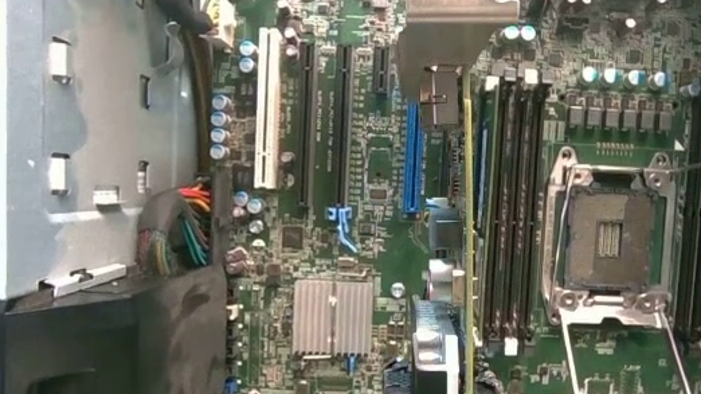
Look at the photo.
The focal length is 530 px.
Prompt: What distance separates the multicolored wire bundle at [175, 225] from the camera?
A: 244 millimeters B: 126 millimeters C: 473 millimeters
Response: A

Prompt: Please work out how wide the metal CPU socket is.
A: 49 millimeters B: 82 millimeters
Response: A

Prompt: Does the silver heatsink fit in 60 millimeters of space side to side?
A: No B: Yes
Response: B

